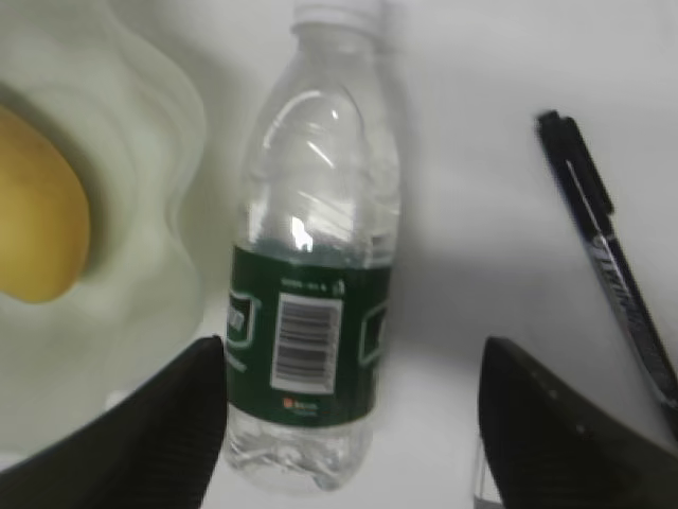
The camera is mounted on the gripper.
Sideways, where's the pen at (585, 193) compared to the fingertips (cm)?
8.7 cm to the right
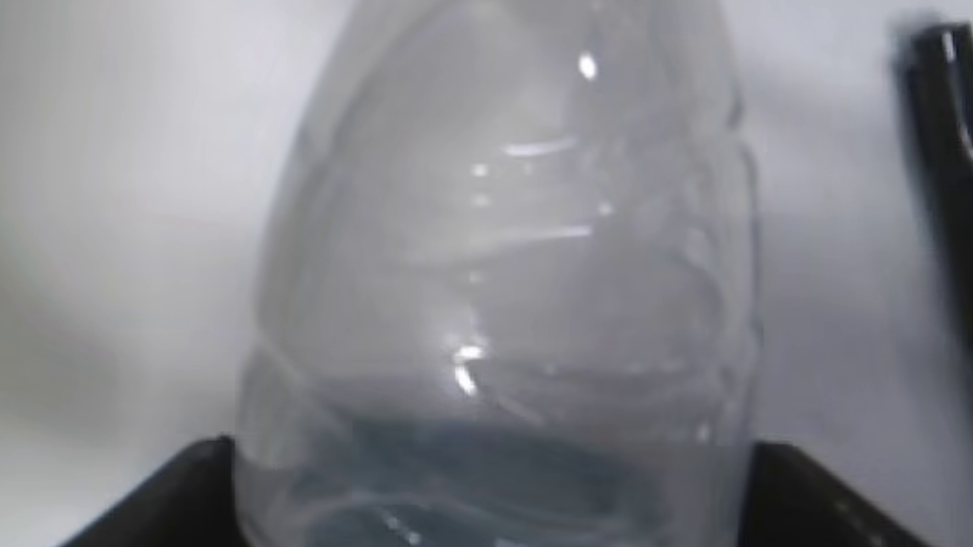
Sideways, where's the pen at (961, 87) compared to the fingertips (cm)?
6.0 cm to the right
